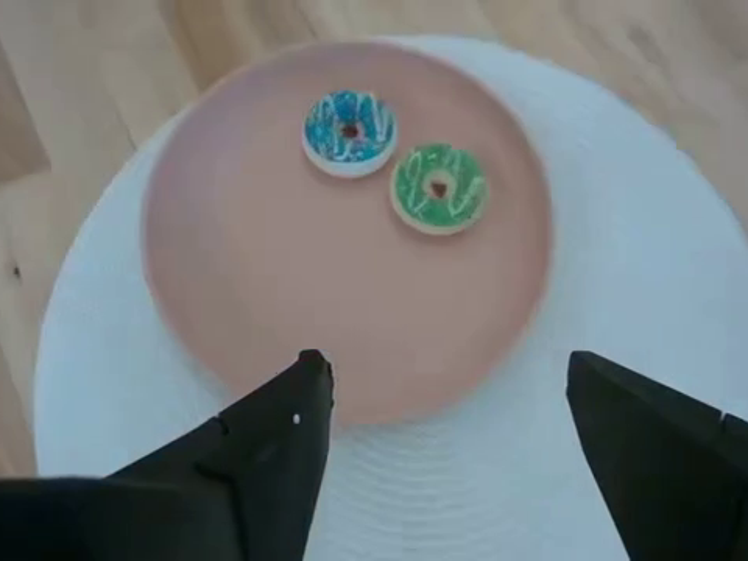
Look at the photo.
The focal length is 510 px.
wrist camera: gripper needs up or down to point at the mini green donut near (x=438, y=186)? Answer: up
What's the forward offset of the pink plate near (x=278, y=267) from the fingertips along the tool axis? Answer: 5.6in
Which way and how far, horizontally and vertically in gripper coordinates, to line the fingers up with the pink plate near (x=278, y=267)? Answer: left 2.8in and down 0.9in
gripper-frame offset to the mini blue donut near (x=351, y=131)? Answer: left 1.4in, up 1.5in and forward 6.7in
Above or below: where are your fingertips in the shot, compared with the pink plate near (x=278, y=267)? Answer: below
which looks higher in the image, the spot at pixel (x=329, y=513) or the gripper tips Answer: the gripper tips
